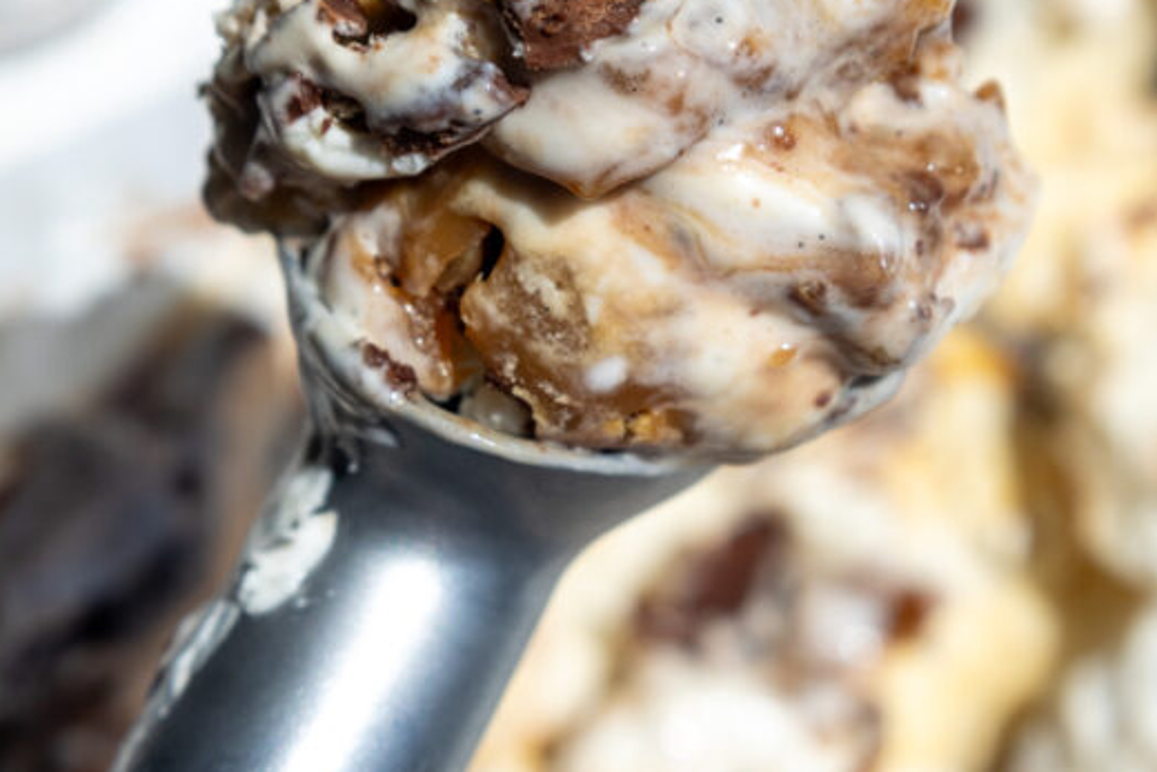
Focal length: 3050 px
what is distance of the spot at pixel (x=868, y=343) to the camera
22.6 centimetres
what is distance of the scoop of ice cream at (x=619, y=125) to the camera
21.5 centimetres
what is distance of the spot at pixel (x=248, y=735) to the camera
23.5 centimetres
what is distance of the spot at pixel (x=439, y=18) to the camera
21.6 centimetres
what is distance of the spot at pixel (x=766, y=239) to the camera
22.1 centimetres
